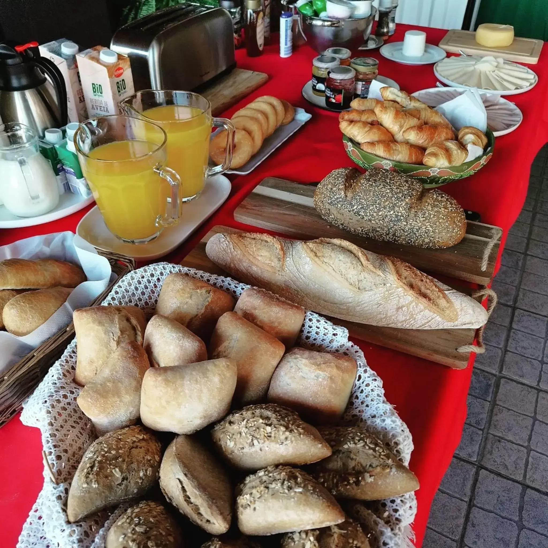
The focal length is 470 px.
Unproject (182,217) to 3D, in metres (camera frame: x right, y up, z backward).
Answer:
(-0.20, 0.12, -1.02)

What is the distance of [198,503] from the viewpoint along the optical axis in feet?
1.50

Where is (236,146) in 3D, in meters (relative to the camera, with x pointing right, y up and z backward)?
(-0.09, 0.32, -1.17)

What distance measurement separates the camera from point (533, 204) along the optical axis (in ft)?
8.30

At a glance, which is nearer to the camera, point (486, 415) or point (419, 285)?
point (419, 285)

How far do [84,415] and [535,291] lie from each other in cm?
196

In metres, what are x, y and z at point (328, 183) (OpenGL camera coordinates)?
(0.11, 0.19, -0.97)

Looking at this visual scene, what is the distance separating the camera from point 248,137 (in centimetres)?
119

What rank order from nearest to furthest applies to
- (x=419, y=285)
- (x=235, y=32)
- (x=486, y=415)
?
1. (x=419, y=285)
2. (x=486, y=415)
3. (x=235, y=32)

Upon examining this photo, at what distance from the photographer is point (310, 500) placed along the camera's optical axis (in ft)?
1.44

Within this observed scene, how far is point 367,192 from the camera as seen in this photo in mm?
931

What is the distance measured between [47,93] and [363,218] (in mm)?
769

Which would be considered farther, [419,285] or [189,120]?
[189,120]

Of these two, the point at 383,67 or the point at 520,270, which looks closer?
the point at 383,67

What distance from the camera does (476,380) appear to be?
1.66m

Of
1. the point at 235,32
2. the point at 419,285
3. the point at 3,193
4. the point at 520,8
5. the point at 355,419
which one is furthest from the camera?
the point at 520,8

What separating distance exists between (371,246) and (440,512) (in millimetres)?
867

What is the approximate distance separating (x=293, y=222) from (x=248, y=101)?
0.70 m

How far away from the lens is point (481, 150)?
1090mm

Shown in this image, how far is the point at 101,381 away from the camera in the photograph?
1.83ft

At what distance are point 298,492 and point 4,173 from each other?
0.81 m

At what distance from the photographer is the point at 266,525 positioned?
0.45 m

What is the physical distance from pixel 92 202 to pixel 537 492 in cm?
145
